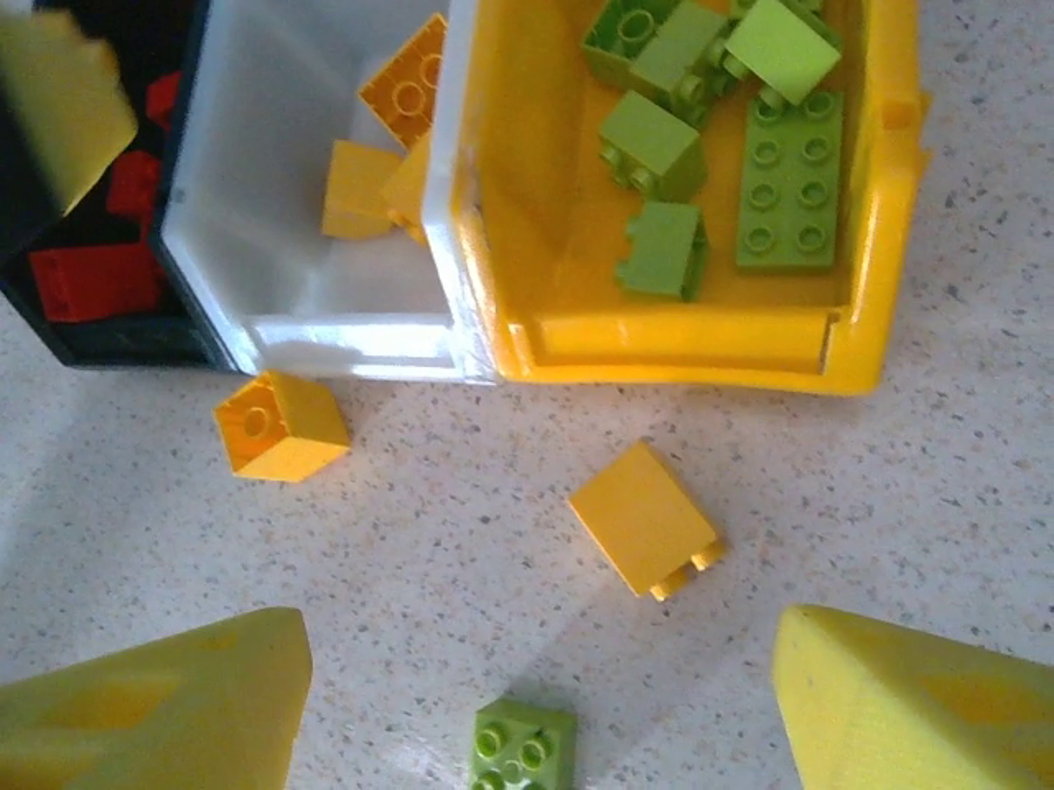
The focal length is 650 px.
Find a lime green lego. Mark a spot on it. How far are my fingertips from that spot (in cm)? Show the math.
Where the fingertips would meet: pixel (539, 640), depth: about 9.3 cm
Lime green lego: pixel (521, 741), depth: about 21.3 cm
Forward = object depth - fingertip depth = 21.3 - 9.3 = 12.0 cm
Right of the fingertips: about -0.4 cm
Down from the fingertips: about 7.9 cm
Distance = sqrt(forward^2 + right^2 + down^2) = sqrt(12.0^2 + (-0.4)^2 + 7.9^2) = 14.4 cm
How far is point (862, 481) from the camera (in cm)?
20.8
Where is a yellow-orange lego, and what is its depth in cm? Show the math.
Position in the image: (634, 509)
Opposite edges: (604, 469), (687, 578)
Size in the image = sqrt((687 - 604)^2 + (578 - 469)^2) = 137 px
True size: about 4.3 cm
Depth = focal length * true size / size in the image = 650 * 4.3 / 137 = 20.4 cm
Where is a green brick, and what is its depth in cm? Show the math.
Position in the image: (792, 157)
Opposite edges: (743, 178), (838, 184)
Size in the image = sqrt((838 - 743)^2 + (184 - 178)^2) = 95 px
True size: about 3.1 cm
Depth = focal length * true size / size in the image = 650 * 3.1 / 95 = 21.2 cm
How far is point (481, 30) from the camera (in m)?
0.20
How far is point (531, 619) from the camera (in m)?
0.24
